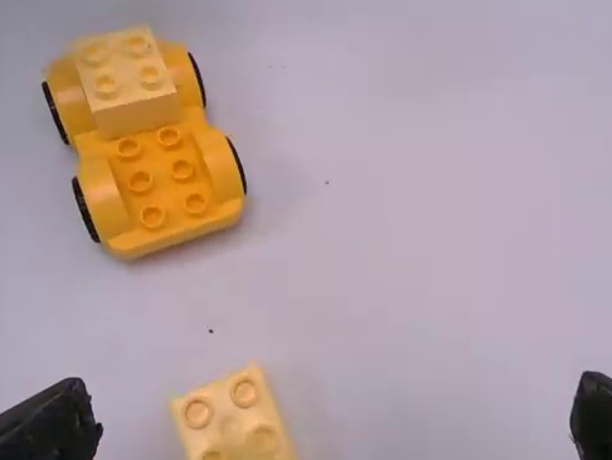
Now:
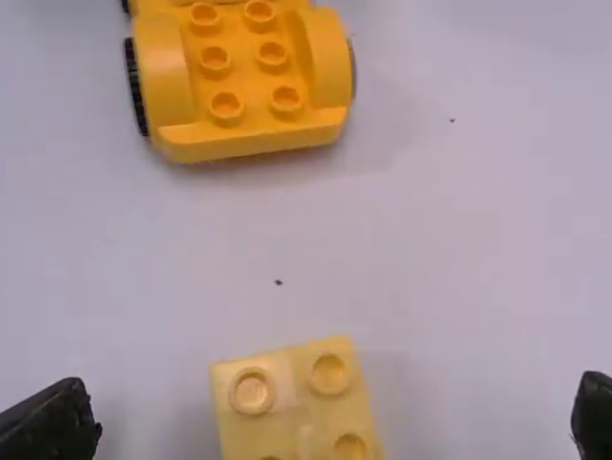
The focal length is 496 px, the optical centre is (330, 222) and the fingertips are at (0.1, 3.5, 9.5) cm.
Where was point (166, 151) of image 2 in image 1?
[115, 253]
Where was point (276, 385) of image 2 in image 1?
[212, 405]
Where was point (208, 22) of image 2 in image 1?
[131, 152]
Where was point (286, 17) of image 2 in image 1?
[188, 136]
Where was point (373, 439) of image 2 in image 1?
[277, 428]
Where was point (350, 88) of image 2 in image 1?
[241, 184]
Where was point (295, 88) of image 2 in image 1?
[201, 193]
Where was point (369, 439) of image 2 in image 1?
[274, 428]
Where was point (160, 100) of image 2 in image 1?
[104, 220]
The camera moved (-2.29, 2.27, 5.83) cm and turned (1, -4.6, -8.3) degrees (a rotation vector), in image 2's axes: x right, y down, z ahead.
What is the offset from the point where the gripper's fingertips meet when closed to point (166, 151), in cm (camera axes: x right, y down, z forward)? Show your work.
In image 1: (115, 253)
Lens distortion: small
Corrected for the turn = (115, 253) rotated by (-1, 4.6, 8.3) degrees = (158, 233)
Disparity in y = 233 - 151 = 82 px
Pixels from centre = 233 - 222 = 11 px
Depth = (focal length * move down - pixels from centre * move ahead) / disparity = (496 * 2.27 - 11 * 5.83) / 82 = (1125.92 - 64.13) / 82 = 1061.79 / 82 = 12.9 cm
Right of the camera = (x - centre x) * depth / focal length = (166 - 330) * 12.9 / 496 = -4.3 cm
Down from the camera = (y - centre y) * depth / focal length = (151 - 222) * 12.9 / 496 = -1.8 cm
From the fingertips = (right, down, depth) - fingertips = (-4.3, -1.8, 12.9) - (0.1, 3.5, 9.5) = (-4.4, -5.3, 3.4) cm
If I closed now, would that point be between the fingertips? no
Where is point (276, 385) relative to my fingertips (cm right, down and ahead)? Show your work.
In image 1: (212, 405)
Lens distortion: small
Corrected for the turn = (212, 405) rotated by (-1, 4.6, 8.3) degrees = (227, 396)
Disparity in x = 227 - 276 = -49 px
Pixels from centre = 227 - 330 = -103 px
Depth = (focal length * move right - pixels from centre * move ahead) / disparity = (496 * (-2.29) - (-103) * 5.83) / (-49) = (-1135.84 - (-600.49)) / (-49) = -535.35 / (-49) = 10.9 cm
Right of the camera = (x - centre x) * depth / focal length = (276 - 330) * 10.9 / 496 = -1.2 cm
Down from the camera = (y - centre y) * depth / focal length = (385 - 222) * 10.9 / 496 = 3.6 cm
From the fingertips = (right, down, depth) - fingertips = (-1.2, 3.6, 10.9) - (0.1, 3.5, 9.5) = (-1.3, 0.1, 1.4) cm
If I closed now, would that point be between the fingertips? maybe
